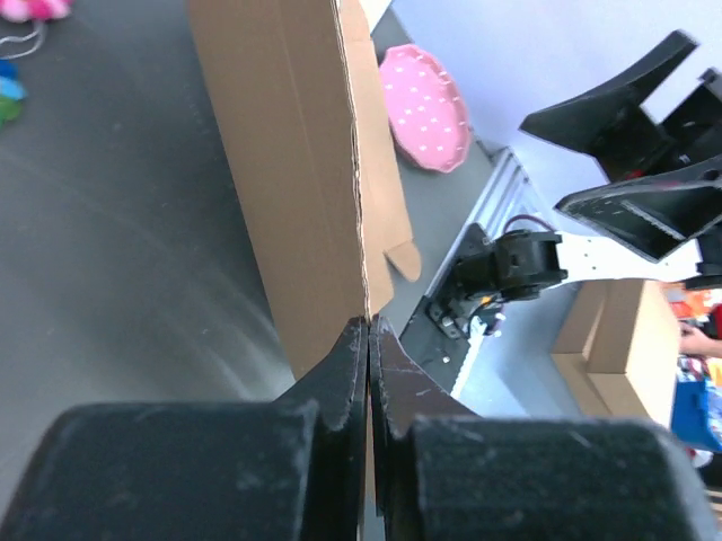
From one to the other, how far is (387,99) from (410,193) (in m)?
0.134

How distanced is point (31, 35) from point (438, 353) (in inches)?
21.07

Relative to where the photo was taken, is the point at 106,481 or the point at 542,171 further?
the point at 542,171

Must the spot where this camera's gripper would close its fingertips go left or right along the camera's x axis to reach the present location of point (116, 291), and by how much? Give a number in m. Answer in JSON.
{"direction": "left", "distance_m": 0.210}

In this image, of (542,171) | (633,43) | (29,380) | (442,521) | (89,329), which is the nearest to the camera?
(442,521)

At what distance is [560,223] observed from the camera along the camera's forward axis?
86.4 centimetres

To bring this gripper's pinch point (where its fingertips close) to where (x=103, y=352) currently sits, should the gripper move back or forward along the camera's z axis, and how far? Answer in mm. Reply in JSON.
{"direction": "forward", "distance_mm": 202}

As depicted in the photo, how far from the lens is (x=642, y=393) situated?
0.706 m

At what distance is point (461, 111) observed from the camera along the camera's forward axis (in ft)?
2.326

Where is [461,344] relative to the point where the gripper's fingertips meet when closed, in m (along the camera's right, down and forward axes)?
(0.136, 0.086, 0.484)

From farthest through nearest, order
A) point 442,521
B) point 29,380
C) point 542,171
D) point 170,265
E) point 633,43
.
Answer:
point 542,171, point 633,43, point 170,265, point 29,380, point 442,521

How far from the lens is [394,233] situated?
0.576 m

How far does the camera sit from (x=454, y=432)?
3.3cm

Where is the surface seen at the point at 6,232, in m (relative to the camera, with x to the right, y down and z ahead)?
(-0.268, -0.029, 0.324)

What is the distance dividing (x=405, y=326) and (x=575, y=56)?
1.583 ft

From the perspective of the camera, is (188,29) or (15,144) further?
(188,29)

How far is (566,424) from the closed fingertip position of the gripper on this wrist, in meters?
0.117

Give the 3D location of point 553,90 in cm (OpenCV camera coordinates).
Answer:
(30.2, -29.3, 70.8)

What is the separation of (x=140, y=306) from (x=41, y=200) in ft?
0.363

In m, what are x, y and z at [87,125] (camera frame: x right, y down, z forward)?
(-0.238, -0.124, 0.372)

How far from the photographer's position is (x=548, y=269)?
546 mm

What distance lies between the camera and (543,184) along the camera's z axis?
85.4 centimetres

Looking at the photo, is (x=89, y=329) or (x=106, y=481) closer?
(x=106, y=481)

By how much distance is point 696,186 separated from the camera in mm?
253

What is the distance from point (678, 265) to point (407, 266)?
34.8 centimetres

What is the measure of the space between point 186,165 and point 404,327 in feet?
1.056

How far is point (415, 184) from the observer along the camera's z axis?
0.637m
